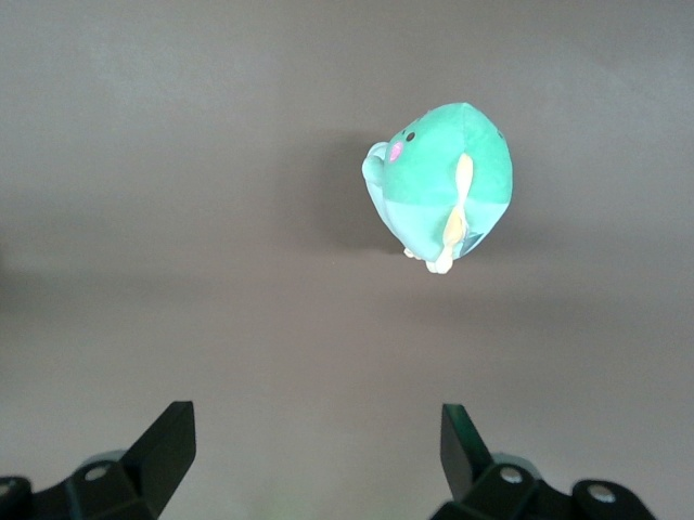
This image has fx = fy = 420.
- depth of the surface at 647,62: 0.44 meters
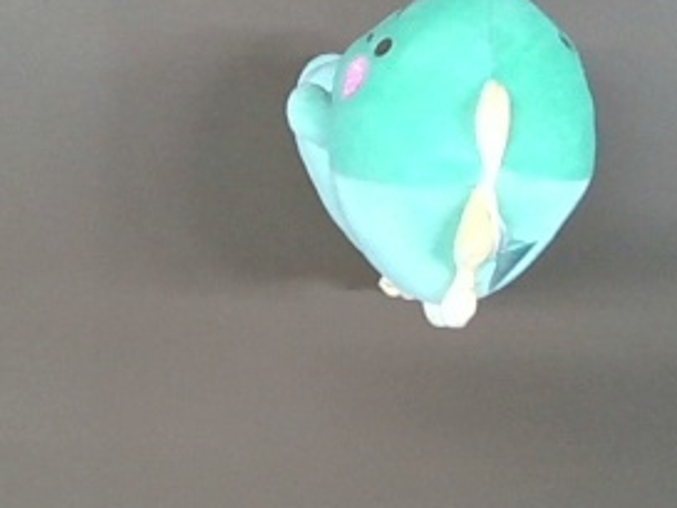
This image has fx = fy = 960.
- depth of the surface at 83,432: 0.55 meters
